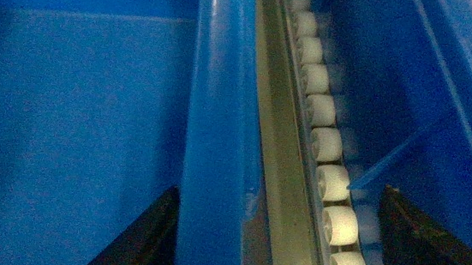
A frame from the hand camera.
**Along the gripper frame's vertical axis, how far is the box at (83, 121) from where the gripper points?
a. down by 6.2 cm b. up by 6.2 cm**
a

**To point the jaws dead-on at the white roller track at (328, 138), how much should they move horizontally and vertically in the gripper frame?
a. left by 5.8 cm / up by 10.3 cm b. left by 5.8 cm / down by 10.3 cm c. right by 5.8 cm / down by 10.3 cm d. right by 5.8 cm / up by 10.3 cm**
c

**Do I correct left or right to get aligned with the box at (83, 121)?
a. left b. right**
a

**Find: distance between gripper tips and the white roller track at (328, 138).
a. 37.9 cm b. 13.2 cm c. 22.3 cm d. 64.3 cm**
c

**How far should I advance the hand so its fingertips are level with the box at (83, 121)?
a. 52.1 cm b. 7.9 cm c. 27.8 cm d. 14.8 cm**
d

